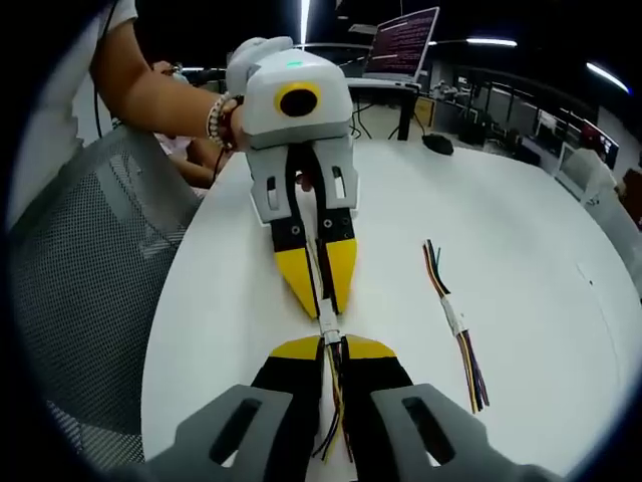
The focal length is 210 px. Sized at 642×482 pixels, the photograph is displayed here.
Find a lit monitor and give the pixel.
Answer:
[404, 41]

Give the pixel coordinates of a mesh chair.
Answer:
[81,291]

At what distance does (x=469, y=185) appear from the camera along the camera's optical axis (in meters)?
0.31

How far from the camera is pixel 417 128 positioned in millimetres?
3553

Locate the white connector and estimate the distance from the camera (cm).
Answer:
(327, 326), 13.1 cm

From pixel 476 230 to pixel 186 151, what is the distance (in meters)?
0.82

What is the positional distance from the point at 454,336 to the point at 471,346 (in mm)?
17

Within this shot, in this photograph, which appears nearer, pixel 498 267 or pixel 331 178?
pixel 331 178

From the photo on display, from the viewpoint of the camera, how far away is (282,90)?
0.10 m

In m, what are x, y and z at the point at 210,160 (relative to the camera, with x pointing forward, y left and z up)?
(0.590, 0.393, 0.282)

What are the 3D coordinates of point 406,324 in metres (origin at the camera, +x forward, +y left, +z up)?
(0.142, -0.059, -0.060)

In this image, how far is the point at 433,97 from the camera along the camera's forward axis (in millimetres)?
3638

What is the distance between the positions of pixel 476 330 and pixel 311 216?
0.667ft

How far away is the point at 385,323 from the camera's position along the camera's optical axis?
0.474ft

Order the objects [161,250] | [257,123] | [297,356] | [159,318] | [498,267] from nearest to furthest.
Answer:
[297,356] < [257,123] < [159,318] < [498,267] < [161,250]

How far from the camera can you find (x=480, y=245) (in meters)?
0.20

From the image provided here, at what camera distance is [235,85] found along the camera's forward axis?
110 mm

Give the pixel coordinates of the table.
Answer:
(533, 251)

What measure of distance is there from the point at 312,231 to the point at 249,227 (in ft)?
0.24

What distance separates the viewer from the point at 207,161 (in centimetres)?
58.7

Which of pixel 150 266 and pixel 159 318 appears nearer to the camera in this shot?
pixel 159 318
